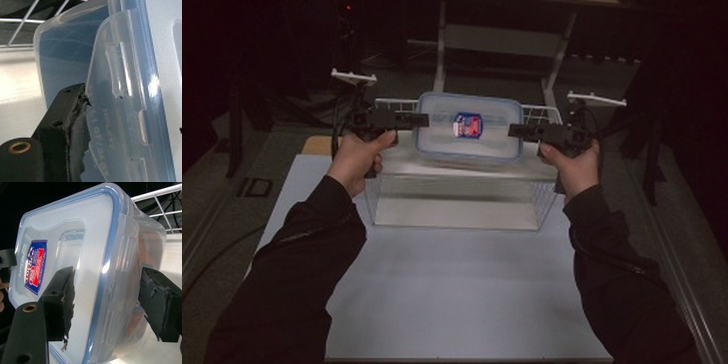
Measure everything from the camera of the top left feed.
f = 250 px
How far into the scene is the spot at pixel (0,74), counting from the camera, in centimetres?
The spot at pixel (0,74) sits about 42.1 cm away.

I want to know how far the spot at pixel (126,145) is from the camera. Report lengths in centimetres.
It's 11.4 cm away.

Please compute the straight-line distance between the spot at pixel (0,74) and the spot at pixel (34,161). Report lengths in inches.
My estimate is 15.0 in.

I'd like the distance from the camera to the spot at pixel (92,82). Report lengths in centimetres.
Roughly 12.6 cm.

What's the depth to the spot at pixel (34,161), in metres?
I'd estimate 0.065 m.

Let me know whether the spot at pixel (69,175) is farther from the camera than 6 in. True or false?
false

